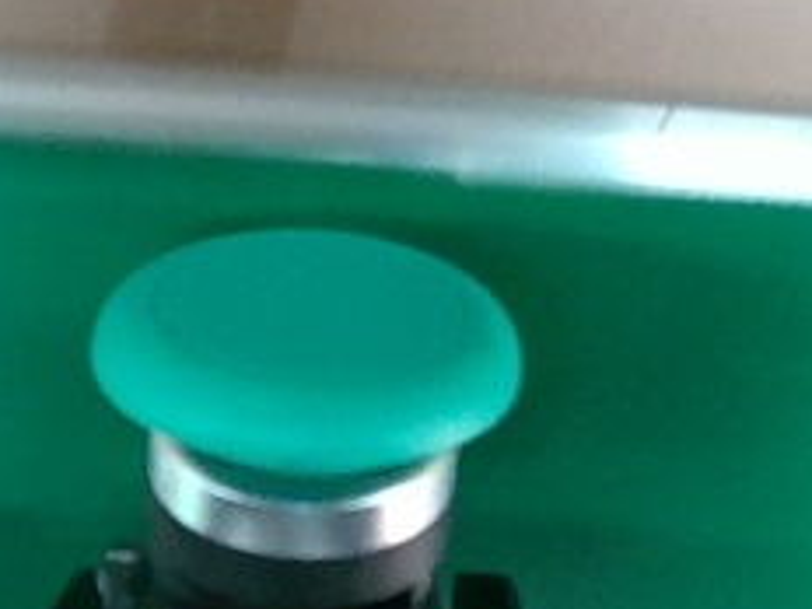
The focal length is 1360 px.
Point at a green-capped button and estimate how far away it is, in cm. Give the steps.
Position in the image: (302, 351)
Endpoints: (92, 355), (519, 355)
Size in pixels = 519 - 92 = 427 px
Physical size: about 3.9 cm
Distance from the camera = focal length * physical size / size in pixels = 1360 * 3.9 / 427 = 12.4 cm
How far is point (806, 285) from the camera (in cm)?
16.6
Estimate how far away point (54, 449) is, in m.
0.173
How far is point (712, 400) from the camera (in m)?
0.171
